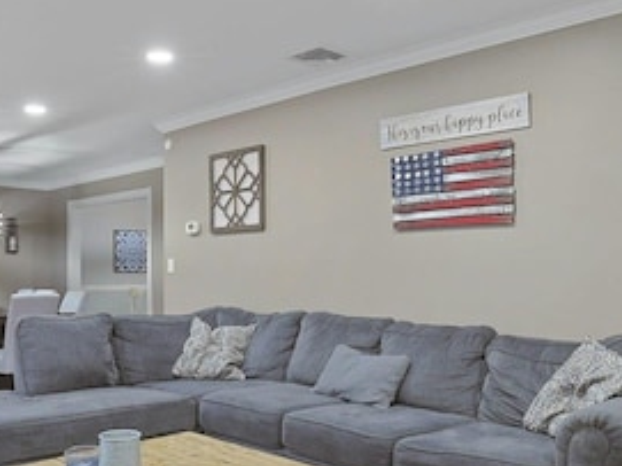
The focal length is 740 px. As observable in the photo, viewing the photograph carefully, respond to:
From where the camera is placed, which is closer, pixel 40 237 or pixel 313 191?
pixel 313 191

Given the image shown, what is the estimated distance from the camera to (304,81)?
476 centimetres

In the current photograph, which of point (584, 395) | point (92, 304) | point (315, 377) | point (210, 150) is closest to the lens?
point (584, 395)

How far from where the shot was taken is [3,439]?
3.09 meters

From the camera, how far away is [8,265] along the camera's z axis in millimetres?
9008

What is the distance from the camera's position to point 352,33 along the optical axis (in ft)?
12.8

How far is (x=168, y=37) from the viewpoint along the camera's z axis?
3.97 meters

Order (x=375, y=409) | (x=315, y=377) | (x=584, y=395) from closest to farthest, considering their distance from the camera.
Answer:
(x=584, y=395) < (x=375, y=409) < (x=315, y=377)

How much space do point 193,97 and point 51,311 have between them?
263cm

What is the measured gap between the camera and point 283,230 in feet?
16.2

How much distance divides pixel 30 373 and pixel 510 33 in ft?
9.80

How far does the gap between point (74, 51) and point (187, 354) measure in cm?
183

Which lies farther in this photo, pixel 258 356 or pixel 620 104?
pixel 258 356

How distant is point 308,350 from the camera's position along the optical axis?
4.19 metres

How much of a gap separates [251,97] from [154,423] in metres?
2.43

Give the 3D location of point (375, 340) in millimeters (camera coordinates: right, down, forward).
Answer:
(342, 589, 3955)

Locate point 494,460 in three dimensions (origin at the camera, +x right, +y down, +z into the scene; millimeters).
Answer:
(648, 808, 2565)

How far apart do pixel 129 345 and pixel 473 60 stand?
2.49 meters

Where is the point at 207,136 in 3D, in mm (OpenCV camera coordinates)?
(-776, -696, 5595)

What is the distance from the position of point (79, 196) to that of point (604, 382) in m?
7.37

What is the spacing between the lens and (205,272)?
5.55 m

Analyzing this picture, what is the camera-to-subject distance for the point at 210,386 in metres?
4.11

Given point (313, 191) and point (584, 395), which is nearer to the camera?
point (584, 395)
